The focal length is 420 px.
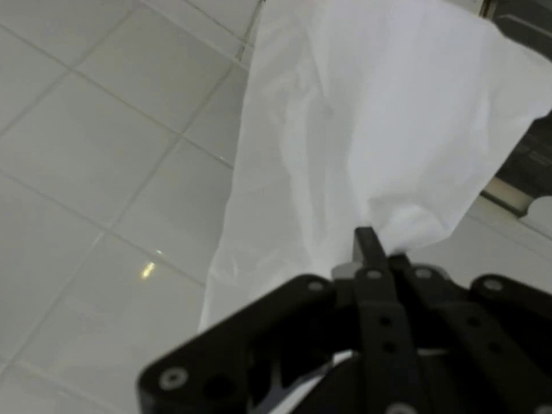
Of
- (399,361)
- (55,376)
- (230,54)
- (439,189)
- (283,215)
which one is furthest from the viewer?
(230,54)

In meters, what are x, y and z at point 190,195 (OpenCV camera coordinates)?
(-0.076, -0.011, 0.384)

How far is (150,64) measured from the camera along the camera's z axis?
1.375 feet

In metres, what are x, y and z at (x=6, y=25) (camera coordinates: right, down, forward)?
(-0.242, -0.164, 0.395)

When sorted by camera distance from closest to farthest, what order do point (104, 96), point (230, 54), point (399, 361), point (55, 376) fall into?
point (399, 361), point (55, 376), point (104, 96), point (230, 54)

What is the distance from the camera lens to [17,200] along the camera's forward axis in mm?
346

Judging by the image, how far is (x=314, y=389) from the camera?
8.6 cm

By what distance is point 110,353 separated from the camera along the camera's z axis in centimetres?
32.7

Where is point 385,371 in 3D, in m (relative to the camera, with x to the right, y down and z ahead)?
(0.021, 0.031, 0.078)

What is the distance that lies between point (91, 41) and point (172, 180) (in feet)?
0.519

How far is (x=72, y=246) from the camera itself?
1.133 feet

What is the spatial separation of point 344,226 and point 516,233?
0.248 feet

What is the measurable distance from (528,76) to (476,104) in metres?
0.021

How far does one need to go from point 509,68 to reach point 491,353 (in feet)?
0.351

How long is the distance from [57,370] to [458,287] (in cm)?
30.3

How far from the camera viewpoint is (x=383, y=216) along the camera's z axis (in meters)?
0.153

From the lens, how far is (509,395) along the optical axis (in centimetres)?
7.1

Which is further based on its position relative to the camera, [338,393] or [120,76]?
[120,76]

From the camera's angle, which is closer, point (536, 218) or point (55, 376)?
point (536, 218)

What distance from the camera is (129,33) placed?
42.4 cm

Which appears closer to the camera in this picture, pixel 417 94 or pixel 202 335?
pixel 202 335

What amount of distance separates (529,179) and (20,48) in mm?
447

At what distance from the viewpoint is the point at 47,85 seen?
38.5 centimetres
